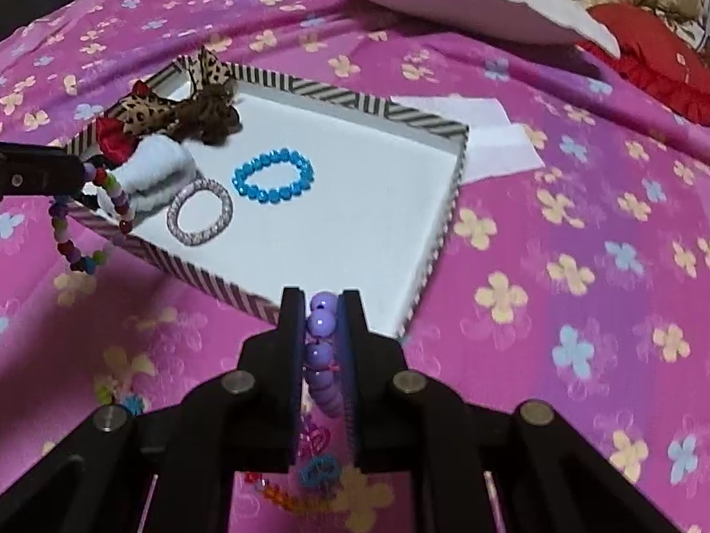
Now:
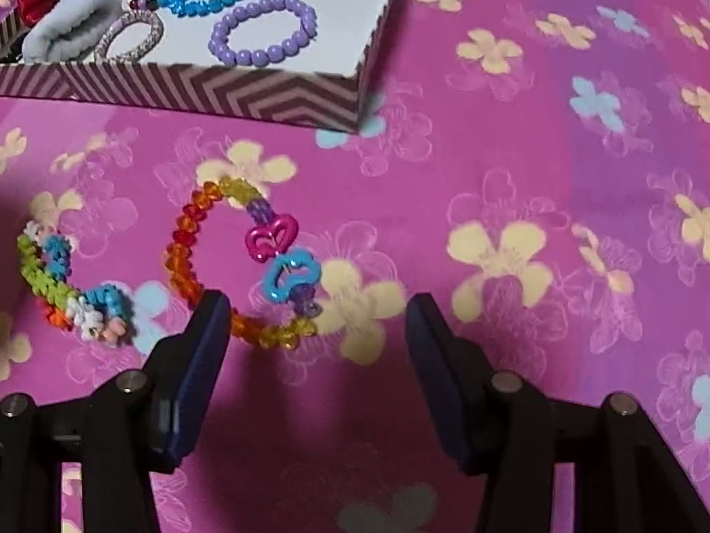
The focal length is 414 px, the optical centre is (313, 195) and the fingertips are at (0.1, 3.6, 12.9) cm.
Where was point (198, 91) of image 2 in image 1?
[252, 306]
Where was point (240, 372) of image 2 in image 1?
[276, 526]
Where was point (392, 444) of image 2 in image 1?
out of view
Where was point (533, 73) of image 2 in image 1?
[531, 321]
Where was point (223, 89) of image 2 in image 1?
[271, 309]
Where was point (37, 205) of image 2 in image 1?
[110, 356]
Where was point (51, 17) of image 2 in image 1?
[131, 171]
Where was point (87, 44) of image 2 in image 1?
[160, 201]
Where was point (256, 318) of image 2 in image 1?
[292, 496]
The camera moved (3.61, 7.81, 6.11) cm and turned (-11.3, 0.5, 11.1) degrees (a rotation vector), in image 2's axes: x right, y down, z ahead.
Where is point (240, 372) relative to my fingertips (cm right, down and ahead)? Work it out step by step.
Same point in image 1: (276, 526)
Lens distortion: too large to triangulate
Estimated depth ≈ 14.2 cm
Right of the camera ≈ -2.7 cm
Down from the camera ≈ 6.6 cm
From the fingertips = (right, down, depth) − fingertips = (-2.7, 6.6, 14.2) − (0.1, 3.6, 12.9) = (-2.8, 3.0, 1.3) cm
Would closing now pinch that exact spot? no
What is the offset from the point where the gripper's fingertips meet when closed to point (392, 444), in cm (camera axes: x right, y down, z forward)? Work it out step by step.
Same point in image 1: out of view, so can't triangulate
Estimated depth ≈ 12.2 cm
Right of the camera ≈ 2.7 cm
Down from the camera ≈ 8.6 cm
From the fingertips = (right, down, depth) − fingertips = (2.7, 8.6, 12.2) − (0.1, 3.6, 12.9) = (2.6, 5.0, -0.7) cm
Would closing now pinch that exact spot? no
